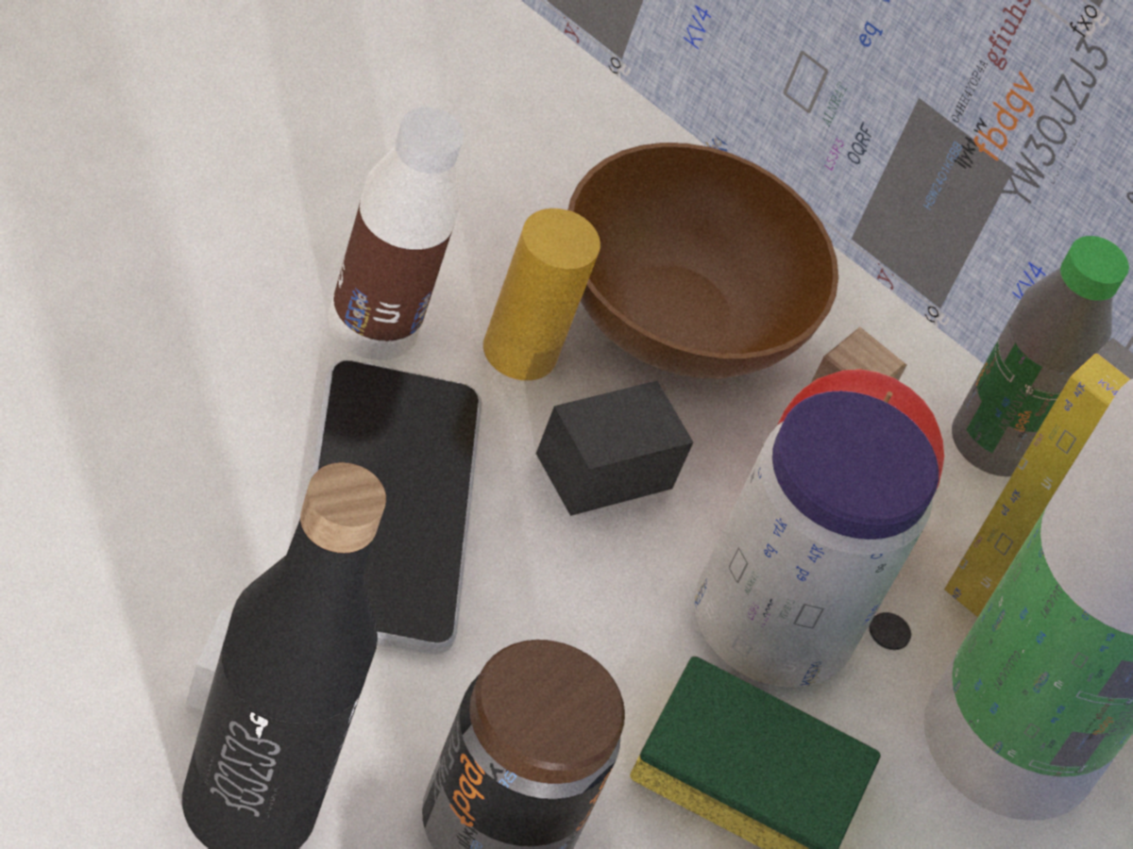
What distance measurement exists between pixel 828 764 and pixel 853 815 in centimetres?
2.7

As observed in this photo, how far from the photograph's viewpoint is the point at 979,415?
4.998 feet

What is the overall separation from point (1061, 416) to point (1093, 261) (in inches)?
4.22

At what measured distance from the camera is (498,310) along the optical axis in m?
1.484

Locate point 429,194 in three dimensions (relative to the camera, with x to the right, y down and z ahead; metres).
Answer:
(-0.064, -0.107, 1.406)

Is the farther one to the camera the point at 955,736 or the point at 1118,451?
the point at 955,736

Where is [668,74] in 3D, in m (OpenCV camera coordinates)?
(0.069, -0.235, 2.023)

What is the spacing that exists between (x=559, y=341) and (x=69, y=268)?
24.3 cm

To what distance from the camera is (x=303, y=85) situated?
159.3 cm

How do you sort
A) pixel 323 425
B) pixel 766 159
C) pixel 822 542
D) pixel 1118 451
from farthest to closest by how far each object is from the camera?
pixel 766 159
pixel 323 425
pixel 822 542
pixel 1118 451

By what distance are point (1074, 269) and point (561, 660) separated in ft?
1.125

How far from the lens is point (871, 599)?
137.8cm

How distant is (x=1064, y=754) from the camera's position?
136.9cm

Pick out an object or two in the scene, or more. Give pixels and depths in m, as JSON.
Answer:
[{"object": "bowl", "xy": [703, 259], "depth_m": 1.578}, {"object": "coin", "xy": [889, 631], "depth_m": 1.461}]

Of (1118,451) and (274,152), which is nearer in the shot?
(1118,451)

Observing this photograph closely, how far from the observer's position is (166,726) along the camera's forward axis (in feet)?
4.373

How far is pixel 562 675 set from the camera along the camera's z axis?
1.273 meters

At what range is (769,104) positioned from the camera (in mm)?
1977
